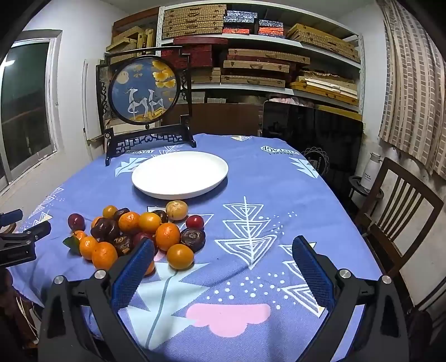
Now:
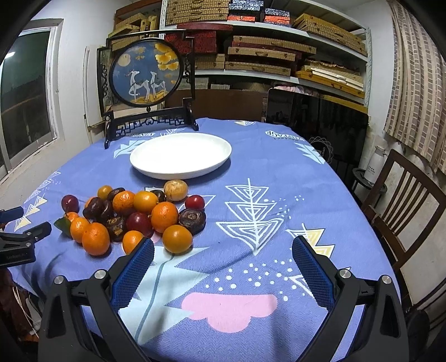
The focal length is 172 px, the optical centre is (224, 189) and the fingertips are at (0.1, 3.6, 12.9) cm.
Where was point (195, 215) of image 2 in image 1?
[195, 234]
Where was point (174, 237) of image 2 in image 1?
[178, 255]
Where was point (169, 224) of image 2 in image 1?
[172, 243]
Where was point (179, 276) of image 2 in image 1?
[183, 289]
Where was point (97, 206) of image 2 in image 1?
[104, 226]
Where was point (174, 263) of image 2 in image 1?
[178, 278]
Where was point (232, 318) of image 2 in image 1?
[230, 325]
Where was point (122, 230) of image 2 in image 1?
[129, 249]
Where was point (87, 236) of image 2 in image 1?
[97, 255]
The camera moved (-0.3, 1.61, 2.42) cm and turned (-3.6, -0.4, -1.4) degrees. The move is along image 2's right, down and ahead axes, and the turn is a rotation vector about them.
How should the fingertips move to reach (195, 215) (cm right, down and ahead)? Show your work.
Same point in image 1: (195, 234)
Lens distortion: small
Corrected for the turn = (195, 234) rotated by (3.6, 0.4, 1.4) degrees = (196, 222)
Shift in y = 222 - 215 = 7 px, too small to triangulate
Depth ≈ 24.6 cm
Right of the camera = (x - centre x) · depth / focal length = (195 - 224) · 24.6 / 172 = -4.1 cm
Down from the camera = (y - centre y) · depth / focal length = (215 - 189) · 24.6 / 172 = 3.7 cm
From the fingertips = (right, down, depth) - fingertips = (-4.1, 3.7, 24.6) - (0.1, 3.6, 12.9) = (-4.2, 0.1, 11.7) cm
Is that point where the fingertips would close? no
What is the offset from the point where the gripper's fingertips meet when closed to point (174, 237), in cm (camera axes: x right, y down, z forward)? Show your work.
Same point in image 1: (178, 255)
Lens distortion: small
Corrected for the turn = (178, 255) rotated by (3.6, 0.4, 1.4) degrees = (179, 242)
Shift in x = 179 - 174 = 5 px, too small to triangulate
Depth ≈ 19.9 cm
Right of the camera ≈ -6.1 cm
Down from the camera ≈ 5.9 cm
From the fingertips = (right, down, depth) - fingertips = (-6.1, 5.9, 19.9) - (0.1, 3.6, 12.9) = (-6.2, 2.3, 7.0) cm
Is that point where the fingertips would close? no
